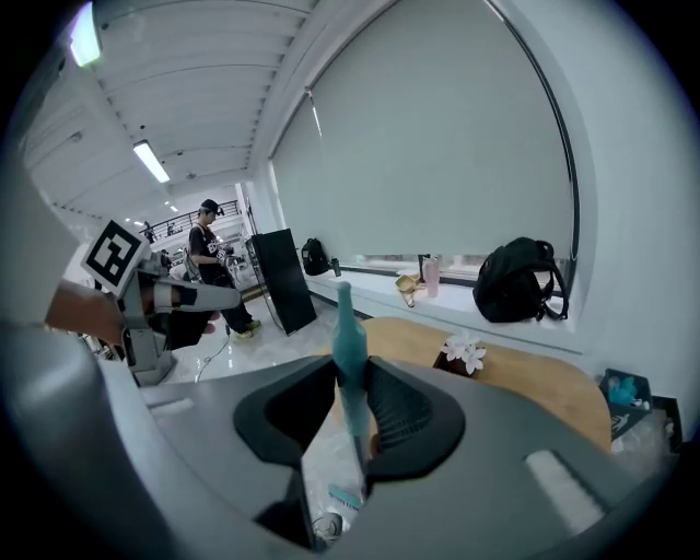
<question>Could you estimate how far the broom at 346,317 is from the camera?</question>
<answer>9.7 cm</answer>
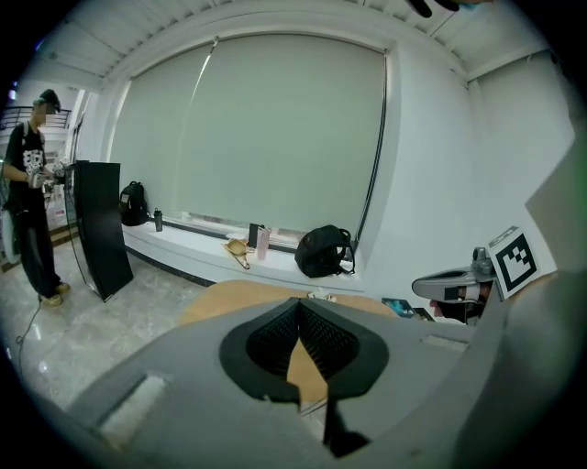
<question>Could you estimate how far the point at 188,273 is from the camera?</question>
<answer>107.9 cm</answer>
